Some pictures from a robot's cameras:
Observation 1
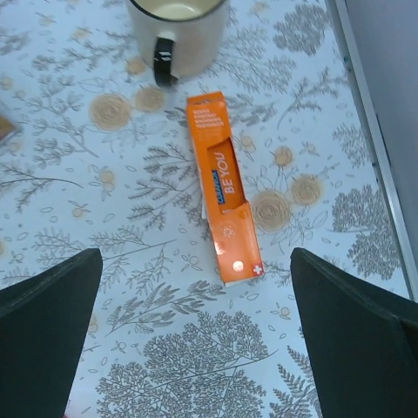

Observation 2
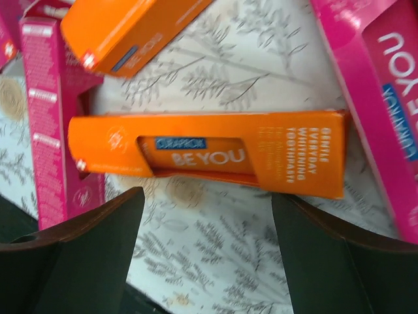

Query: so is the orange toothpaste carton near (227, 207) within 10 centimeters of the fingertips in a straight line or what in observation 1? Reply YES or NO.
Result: NO
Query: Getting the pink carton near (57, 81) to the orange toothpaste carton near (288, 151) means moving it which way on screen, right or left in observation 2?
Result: right
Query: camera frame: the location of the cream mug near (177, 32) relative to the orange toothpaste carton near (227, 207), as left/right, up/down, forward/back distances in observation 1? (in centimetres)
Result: 4.2 left / 13.5 up / 3.1 back
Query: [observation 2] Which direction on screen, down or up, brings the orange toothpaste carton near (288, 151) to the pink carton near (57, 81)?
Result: up
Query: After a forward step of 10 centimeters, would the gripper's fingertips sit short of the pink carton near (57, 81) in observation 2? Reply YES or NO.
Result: NO
